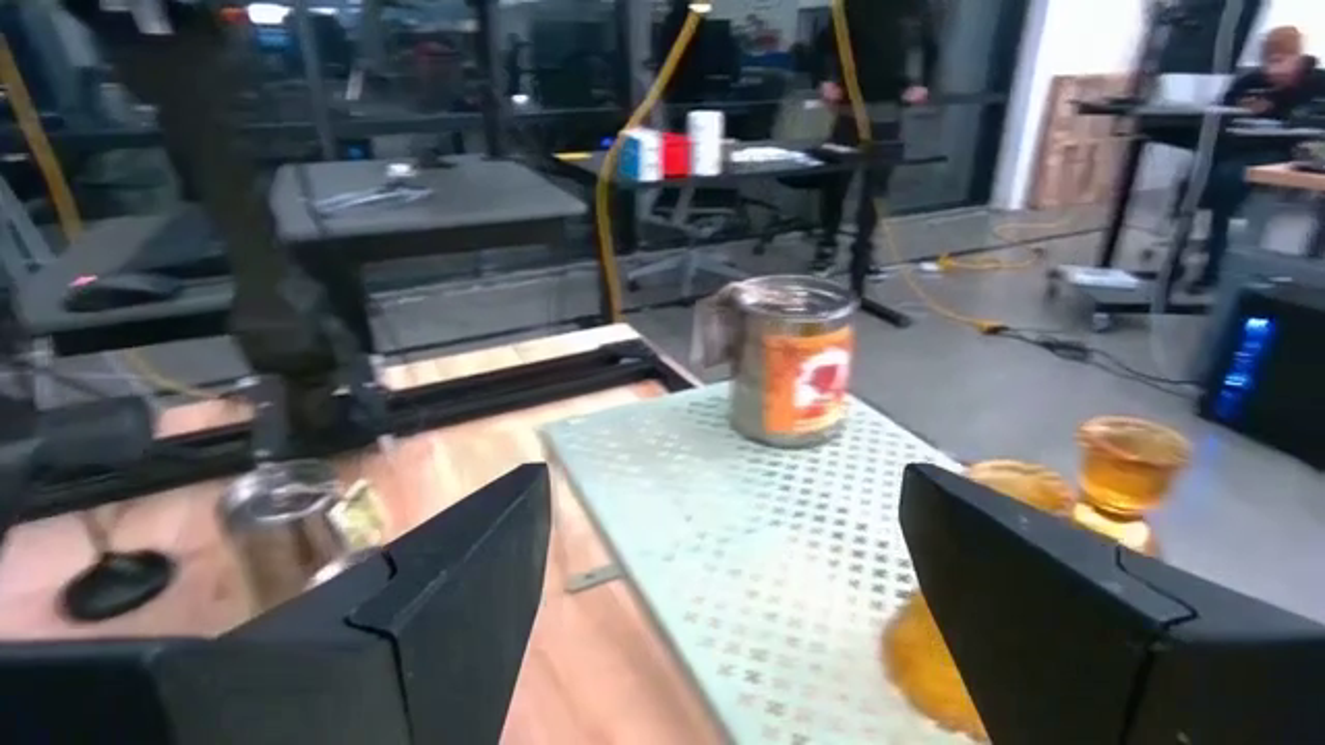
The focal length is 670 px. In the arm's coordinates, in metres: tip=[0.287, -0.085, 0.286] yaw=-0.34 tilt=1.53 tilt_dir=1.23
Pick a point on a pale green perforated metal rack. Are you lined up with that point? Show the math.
Pale green perforated metal rack: pixel (752, 534)
Spot straight below the gripper: below the picture
Error right in the picture ≈ 0.023 m
Error up in the picture ≈ 0.198 m
Picture right, in the arm's axes = (cos(yaw), sin(yaw)) = (cos(-0.34), sin(-0.34)) = (0.943, -0.333)
Picture up, in the arm's axes = (-sin(yaw), cos(yaw)) = (0.333, 0.943)
Move = error right * picture right + error up * picture up = 0.023 * (0.943, -0.333) + 0.198 * (0.333, 0.943) = (0.088, 0.179) m
Goal = tip + move = (0.287, -0.085) + (0.088, 0.179) = (0.375, 0.094) m
Length of the move = sqrt(0.088^2 + 0.179^2) = 0.199 m
Lined up (within 0.02 m)? 0.199 >= 0.02, so no
